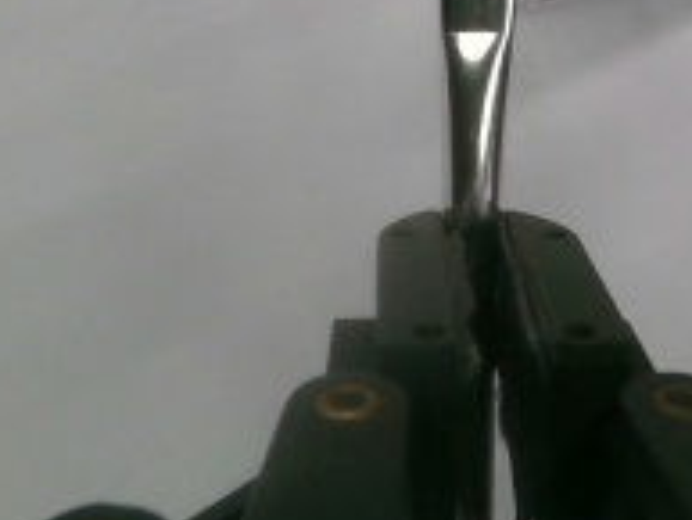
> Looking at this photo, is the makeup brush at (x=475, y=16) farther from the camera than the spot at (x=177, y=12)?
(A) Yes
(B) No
(B) No
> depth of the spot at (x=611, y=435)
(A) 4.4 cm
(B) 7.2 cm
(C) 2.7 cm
(B) 7.2 cm
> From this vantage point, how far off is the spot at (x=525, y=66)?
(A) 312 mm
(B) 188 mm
(B) 188 mm
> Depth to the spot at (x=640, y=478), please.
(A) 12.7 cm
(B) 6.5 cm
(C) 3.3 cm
(B) 6.5 cm
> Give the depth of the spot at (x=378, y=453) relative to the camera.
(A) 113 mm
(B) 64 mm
(B) 64 mm
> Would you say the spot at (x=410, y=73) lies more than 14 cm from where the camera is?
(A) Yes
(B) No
(A) Yes
